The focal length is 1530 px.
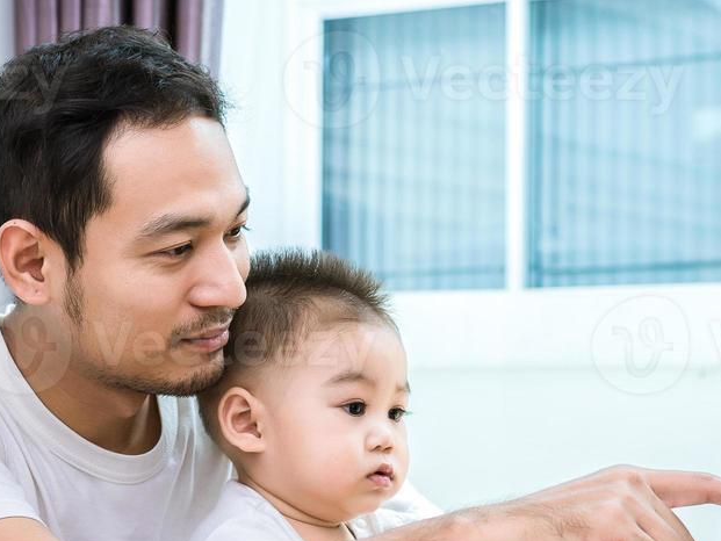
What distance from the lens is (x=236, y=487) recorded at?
1.40 m

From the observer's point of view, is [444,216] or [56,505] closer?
[56,505]

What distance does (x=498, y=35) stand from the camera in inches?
119

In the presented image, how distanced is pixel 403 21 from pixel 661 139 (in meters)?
0.60

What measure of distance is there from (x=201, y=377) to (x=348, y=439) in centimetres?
16

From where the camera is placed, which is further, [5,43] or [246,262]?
[5,43]

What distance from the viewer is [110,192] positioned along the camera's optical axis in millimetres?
1417

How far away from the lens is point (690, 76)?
2798 mm

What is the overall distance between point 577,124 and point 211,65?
69 centimetres

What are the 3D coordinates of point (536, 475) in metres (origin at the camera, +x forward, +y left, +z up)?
(2.78, -0.32, -0.38)

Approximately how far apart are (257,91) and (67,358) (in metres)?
1.68

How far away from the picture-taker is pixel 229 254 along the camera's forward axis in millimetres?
1435

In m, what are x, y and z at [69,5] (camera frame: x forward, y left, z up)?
(2.95, 0.55, 0.50)

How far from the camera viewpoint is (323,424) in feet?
4.47

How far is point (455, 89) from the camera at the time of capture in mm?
3033

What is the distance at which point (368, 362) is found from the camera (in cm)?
140

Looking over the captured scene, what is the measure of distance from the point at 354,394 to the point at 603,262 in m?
1.54

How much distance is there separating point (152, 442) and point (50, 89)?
36cm

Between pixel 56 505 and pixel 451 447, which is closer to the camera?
pixel 56 505

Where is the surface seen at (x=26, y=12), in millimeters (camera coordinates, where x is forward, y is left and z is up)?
(2980, 634, 488)

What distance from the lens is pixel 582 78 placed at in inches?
115
